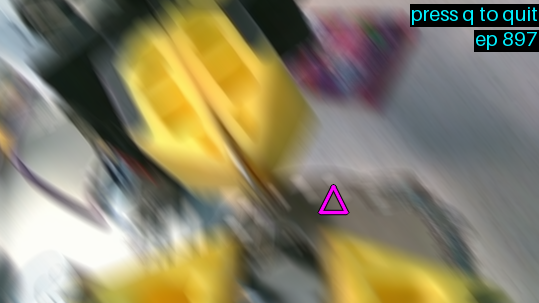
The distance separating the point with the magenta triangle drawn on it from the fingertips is 1.0 inches.
